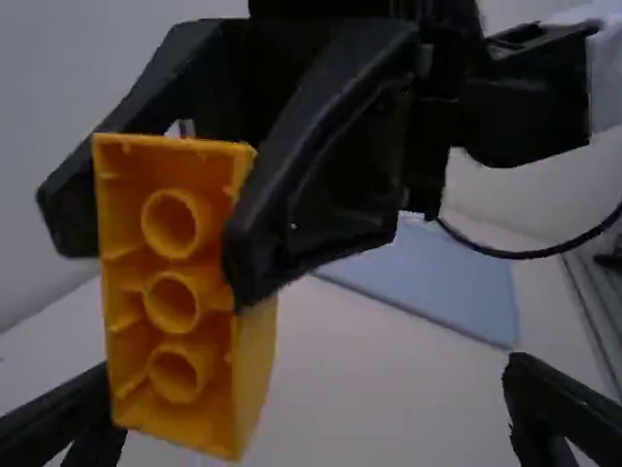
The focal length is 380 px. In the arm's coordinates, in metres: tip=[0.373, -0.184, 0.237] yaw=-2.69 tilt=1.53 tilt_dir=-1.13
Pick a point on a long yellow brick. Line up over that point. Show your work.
Long yellow brick: pixel (173, 390)
Where the gripper would land: below the picture
Offset right in the picture ≈ -0.031 m
Offset up in the picture ≈ -0.016 m, after correcting for the viewing angle (in raw pixels, the point is above the landing spot)
Picture right, in the arm's axes = (cos(yaw), sin(yaw)) = (cos(-2.69), sin(-2.69)) = (-0.900, -0.436)
Picture up, in the arm's axes = (-sin(yaw), cos(yaw)) = (0.436, -0.900)
Move = offset right × picture right + offset up × picture up = -0.031 × (-0.900, -0.436) + (-0.016) × (0.436, -0.900) = (0.021, 0.028) m
Goal = tip + move = (0.373, -0.184) + (0.021, 0.028) = (0.394, -0.156) m
Length of the move = √(0.021² + 0.028²) = 0.035 m
Lined up already (within 0.02 m)? 0.035 ≥ 0.02, so no
